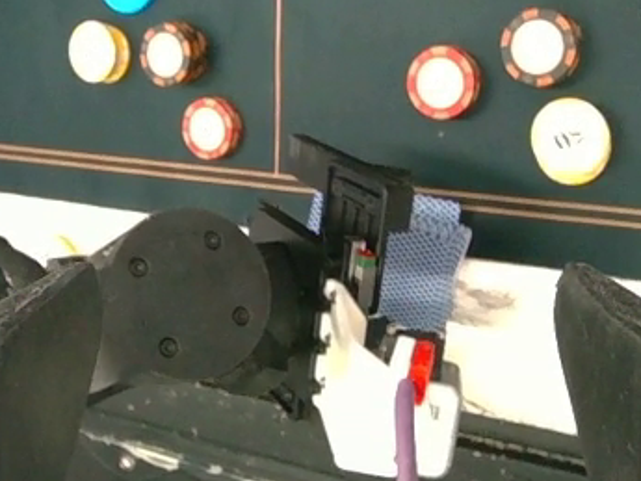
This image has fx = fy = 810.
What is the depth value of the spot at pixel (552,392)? Its depth is about 47.3 cm.
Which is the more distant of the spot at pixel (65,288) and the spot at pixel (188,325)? The spot at pixel (188,325) is the farther one.
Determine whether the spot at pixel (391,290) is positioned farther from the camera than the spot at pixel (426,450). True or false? true
